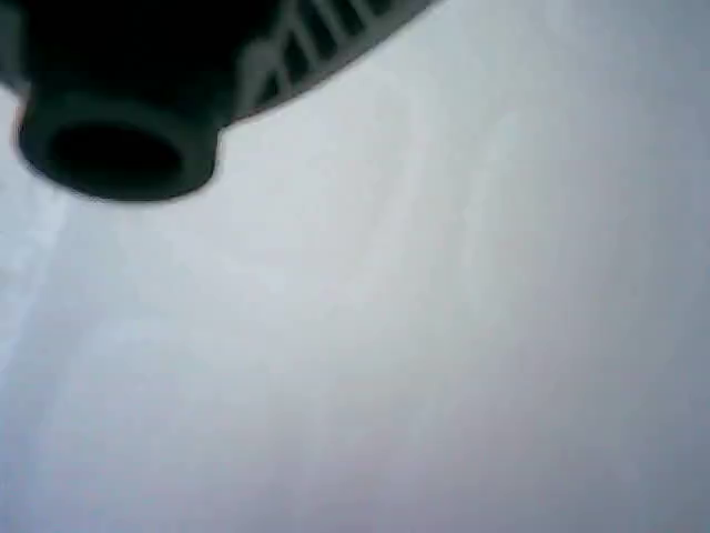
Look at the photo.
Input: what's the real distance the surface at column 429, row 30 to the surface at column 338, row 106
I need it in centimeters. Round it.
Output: Best guess: 5 cm.
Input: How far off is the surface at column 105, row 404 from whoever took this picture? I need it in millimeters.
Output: The depth is 250 mm.
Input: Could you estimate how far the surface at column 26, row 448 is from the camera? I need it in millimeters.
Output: The surface at column 26, row 448 sits about 251 mm away.
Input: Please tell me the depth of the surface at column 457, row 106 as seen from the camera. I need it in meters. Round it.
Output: It's roughly 0.24 m from the lens.
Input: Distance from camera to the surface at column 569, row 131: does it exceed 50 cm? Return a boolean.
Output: false
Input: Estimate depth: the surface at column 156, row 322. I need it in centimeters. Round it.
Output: 25 cm.
